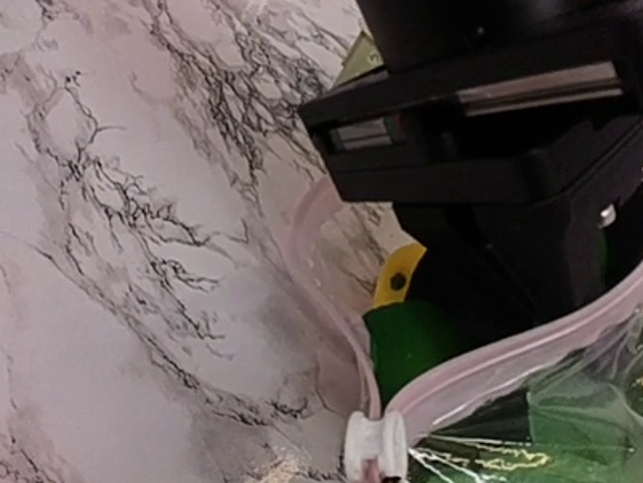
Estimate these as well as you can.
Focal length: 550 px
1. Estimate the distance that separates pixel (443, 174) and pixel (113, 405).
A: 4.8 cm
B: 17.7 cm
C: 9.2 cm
B
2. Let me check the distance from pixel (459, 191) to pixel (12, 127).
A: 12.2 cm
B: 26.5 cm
B
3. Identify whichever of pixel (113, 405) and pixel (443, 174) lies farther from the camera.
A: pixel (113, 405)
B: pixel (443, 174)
A
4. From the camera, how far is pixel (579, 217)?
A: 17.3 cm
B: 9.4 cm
B
